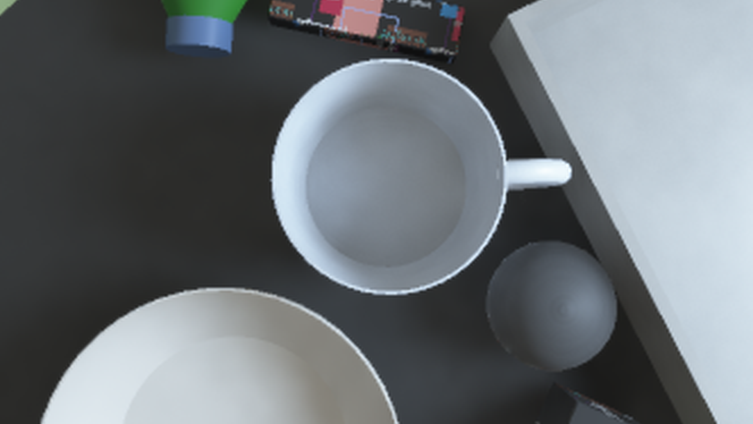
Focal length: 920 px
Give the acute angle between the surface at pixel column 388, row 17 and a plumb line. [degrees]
90
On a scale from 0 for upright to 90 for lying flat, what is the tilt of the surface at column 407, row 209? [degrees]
90
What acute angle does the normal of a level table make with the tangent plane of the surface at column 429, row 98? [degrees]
6
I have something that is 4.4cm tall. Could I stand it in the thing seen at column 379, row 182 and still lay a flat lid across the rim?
yes
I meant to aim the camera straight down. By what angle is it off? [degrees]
2
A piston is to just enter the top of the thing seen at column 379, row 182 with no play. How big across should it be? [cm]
9.1
